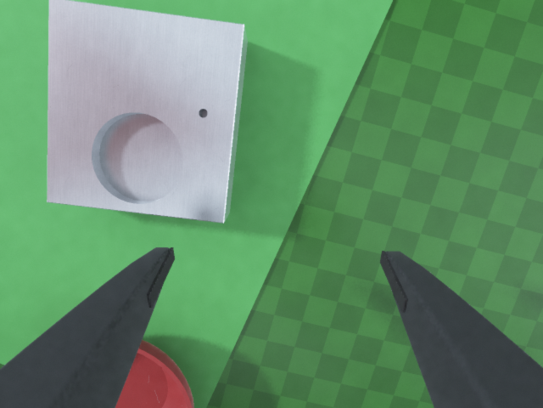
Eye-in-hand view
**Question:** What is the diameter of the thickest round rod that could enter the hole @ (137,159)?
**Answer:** Approx. 1.9 inches.

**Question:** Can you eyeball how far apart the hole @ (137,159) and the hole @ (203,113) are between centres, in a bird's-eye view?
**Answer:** Approx. 1.7 inches.

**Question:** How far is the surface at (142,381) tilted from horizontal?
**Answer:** Approx. 0 degrees.

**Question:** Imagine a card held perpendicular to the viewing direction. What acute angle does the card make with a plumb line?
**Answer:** Approx. 80 degrees.

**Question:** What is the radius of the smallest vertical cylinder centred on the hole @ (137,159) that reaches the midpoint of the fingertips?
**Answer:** Approx. 3.3 inches.

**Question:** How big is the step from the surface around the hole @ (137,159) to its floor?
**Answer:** Approx. 0.3 inches.

